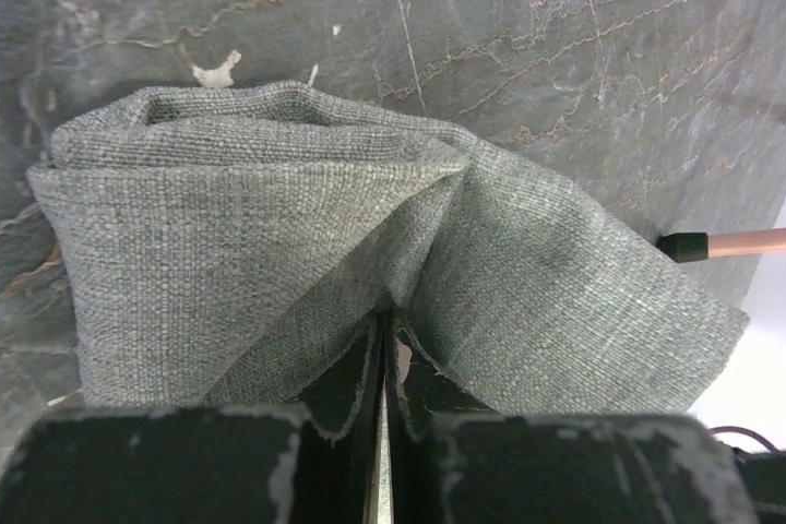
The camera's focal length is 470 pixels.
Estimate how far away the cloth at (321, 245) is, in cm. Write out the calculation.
Actual size ≈ 12.2 cm
Opposite edges: (58, 240), (660, 252)
Apparent size = √((660 − 58)² + (252 − 240)²) = 602 px
Distance = focal length × actual size ÷ apparent size = 470 × 12.2 ÷ 602 = 9.5 cm
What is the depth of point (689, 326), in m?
0.101
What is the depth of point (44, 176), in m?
0.077
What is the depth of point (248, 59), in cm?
10.1
